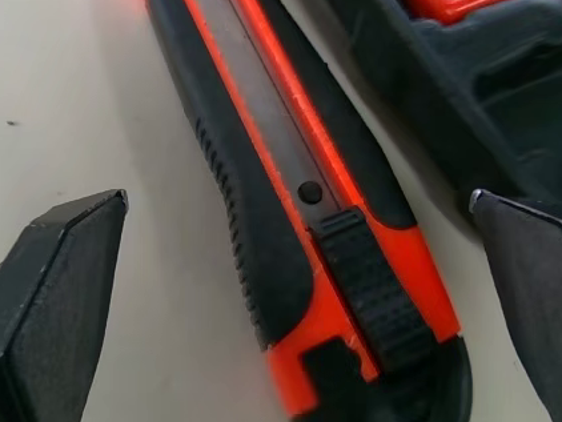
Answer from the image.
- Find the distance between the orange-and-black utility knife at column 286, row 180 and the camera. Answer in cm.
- I'd estimate 11.3 cm.
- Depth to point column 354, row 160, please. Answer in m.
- About 0.114 m.
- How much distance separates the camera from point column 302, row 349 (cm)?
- It's roughly 10.0 cm from the lens.
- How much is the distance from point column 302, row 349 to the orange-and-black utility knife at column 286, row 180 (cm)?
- The distance is about 3.5 cm.
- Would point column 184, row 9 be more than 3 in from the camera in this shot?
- Yes
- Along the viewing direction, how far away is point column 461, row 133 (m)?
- It's about 0.109 m away.
